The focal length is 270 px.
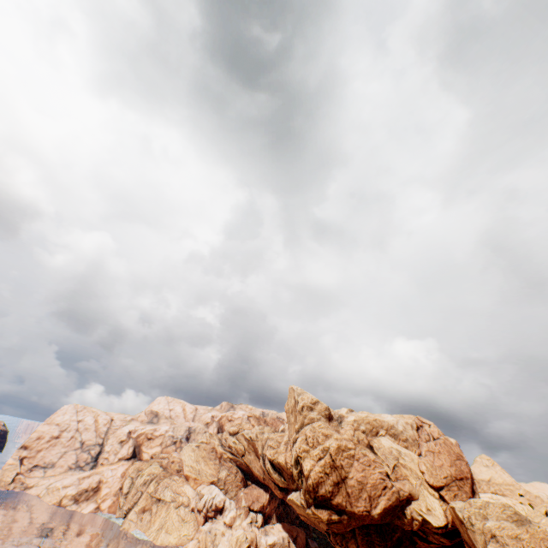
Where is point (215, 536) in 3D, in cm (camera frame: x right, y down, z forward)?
(-1630, 7291, 7612)

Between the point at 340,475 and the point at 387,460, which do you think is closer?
the point at 340,475

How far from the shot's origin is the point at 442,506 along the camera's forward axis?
58312mm

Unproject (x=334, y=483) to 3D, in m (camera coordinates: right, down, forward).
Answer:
(12.63, 43.81, 57.34)

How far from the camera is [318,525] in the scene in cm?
7400

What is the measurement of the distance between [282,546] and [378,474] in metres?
41.9

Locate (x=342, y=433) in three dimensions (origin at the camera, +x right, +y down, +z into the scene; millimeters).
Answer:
(17344, 40688, 69812)

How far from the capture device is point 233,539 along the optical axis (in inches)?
2820

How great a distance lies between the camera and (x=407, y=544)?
59.0 m

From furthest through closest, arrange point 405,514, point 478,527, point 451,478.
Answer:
point 451,478 → point 405,514 → point 478,527

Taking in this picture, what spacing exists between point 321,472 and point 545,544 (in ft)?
114

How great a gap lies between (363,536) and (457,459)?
1088 inches

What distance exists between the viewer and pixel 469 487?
61219 millimetres

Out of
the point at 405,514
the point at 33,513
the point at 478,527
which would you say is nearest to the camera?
the point at 478,527

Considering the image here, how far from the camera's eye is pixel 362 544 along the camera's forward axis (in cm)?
5869

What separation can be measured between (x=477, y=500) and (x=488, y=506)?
1.66 m

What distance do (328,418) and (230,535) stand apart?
43777 millimetres

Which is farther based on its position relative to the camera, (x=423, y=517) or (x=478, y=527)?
(x=423, y=517)

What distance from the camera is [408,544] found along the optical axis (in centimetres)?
5966

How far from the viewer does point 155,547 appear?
241 ft

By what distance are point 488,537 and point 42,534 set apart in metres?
96.1

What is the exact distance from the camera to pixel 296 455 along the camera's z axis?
2539 inches

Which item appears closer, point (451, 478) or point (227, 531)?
point (451, 478)
